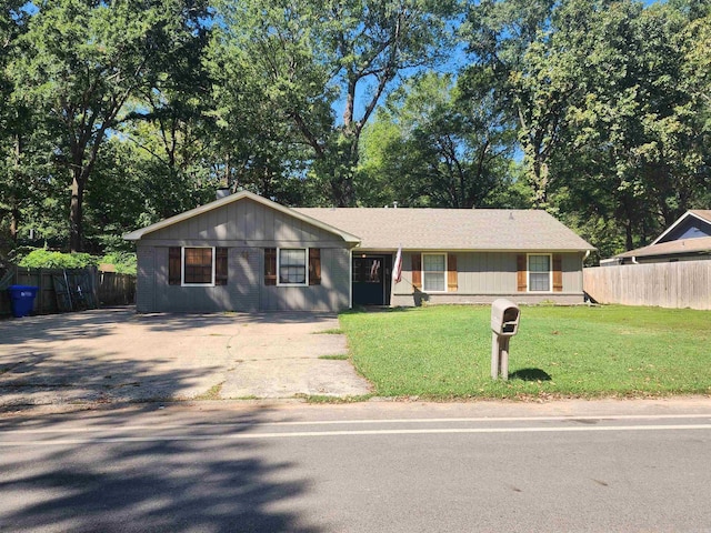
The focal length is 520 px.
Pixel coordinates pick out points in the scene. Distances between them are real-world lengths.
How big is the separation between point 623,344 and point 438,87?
107 ft

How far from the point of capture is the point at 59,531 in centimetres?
330

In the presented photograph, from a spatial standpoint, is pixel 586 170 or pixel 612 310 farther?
pixel 586 170

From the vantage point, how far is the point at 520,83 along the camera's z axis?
108 feet

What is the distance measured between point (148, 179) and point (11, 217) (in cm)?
912

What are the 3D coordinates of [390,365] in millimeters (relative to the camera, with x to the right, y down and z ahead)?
(583, 1656, 8648)

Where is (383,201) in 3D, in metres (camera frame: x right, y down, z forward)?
(2.11, -4.83, 38.59)

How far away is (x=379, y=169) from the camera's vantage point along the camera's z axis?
39344mm

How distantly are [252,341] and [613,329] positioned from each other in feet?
28.9

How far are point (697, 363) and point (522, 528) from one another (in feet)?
23.1

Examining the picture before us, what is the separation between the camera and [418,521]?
134 inches

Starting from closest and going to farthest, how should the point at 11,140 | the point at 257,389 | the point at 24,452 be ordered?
the point at 24,452
the point at 257,389
the point at 11,140

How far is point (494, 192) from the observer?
4047 centimetres

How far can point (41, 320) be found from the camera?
15438 mm

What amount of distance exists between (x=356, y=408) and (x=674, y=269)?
18770 mm

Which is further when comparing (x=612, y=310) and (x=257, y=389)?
(x=612, y=310)

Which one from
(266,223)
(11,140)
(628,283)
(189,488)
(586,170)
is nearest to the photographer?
(189,488)

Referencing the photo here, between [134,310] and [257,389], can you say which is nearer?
[257,389]

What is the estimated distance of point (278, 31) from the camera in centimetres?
2964

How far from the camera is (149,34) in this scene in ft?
88.6

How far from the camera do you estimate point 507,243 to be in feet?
74.0

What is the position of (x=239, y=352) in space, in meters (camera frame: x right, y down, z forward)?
(-2.32, 1.72, 10.40)

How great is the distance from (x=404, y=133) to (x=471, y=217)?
15773 millimetres
